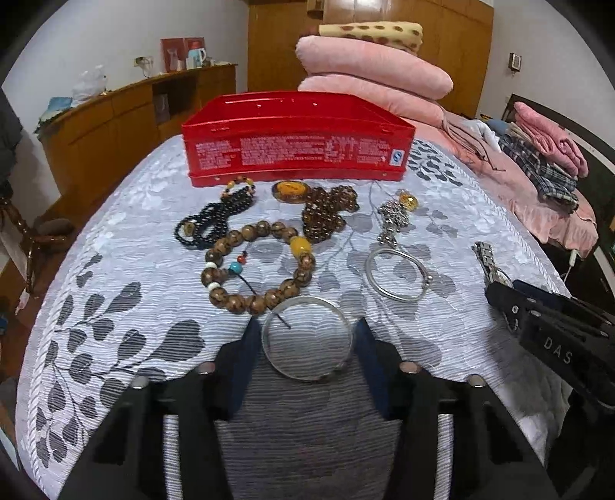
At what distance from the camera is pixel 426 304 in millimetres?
141

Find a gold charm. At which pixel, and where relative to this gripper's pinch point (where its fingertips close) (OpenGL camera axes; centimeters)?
[409, 200], offset (10.3, 9.7, -8.8)

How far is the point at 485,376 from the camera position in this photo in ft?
0.337

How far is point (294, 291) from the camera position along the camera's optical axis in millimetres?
136

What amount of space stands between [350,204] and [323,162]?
0.192 ft

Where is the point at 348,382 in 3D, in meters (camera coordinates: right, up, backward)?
(0.020, -0.060, -0.106)

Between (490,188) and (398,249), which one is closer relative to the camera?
(398,249)

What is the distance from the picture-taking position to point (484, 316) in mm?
134

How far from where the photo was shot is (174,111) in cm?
152.5

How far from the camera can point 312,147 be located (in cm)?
21.0

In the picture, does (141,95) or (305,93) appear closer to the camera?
(305,93)

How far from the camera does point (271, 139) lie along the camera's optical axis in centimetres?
19.7

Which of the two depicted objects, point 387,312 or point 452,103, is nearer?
point 387,312

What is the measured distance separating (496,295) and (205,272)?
0.204 m

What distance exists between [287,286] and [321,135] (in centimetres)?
15.1

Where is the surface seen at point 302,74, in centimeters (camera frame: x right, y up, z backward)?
(-8.1, 284.5, -275.4)

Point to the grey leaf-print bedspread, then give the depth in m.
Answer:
(154, 270), 0.144 m

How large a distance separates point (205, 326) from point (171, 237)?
0.090 m

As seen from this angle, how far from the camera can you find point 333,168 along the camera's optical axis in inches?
9.08

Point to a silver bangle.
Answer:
(268, 347)

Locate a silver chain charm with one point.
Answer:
(394, 214)

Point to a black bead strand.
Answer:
(215, 220)

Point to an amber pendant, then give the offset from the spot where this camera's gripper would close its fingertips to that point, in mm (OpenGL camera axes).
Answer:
[290, 190], offset (-15, 100, -78)
